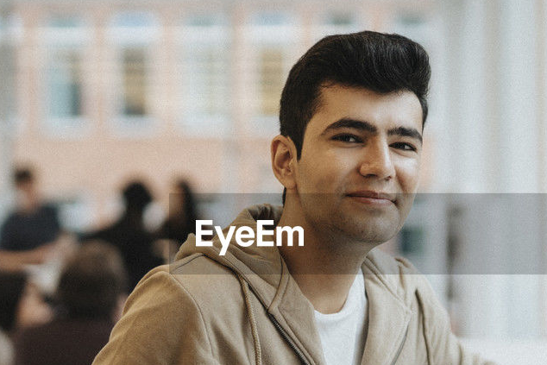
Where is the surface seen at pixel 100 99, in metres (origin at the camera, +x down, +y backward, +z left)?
(-0.94, -9.48, 1.96)

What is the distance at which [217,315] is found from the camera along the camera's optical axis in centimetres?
110

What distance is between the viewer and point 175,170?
9.30 meters

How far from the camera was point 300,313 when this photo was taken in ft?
3.80

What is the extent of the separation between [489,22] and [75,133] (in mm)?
6452

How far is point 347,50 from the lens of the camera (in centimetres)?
114

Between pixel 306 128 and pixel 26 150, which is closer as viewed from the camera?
pixel 306 128

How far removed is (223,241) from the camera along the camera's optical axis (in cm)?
119

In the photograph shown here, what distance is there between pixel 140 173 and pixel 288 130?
27.6 feet

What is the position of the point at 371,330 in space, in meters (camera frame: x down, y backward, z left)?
(0.23, -1.23, -0.15)

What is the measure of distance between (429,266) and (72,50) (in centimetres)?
503

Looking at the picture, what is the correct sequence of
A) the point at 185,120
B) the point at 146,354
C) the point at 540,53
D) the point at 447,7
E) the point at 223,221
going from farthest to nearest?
the point at 185,120 → the point at 447,7 → the point at 540,53 → the point at 223,221 → the point at 146,354

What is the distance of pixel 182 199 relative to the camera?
13.9 ft

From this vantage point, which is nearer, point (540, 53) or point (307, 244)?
point (307, 244)

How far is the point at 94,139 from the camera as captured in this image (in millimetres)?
9523

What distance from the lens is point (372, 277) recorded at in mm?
1319

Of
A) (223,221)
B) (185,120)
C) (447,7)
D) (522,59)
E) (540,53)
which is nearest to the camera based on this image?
(223,221)

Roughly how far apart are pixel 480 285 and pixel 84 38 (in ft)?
19.4

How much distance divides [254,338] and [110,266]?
1.24 metres

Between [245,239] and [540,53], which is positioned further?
[540,53]

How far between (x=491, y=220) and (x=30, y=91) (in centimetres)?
672

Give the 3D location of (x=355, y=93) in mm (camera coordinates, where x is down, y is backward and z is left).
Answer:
(-125, -1139, -117)

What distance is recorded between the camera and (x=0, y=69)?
7.32 m
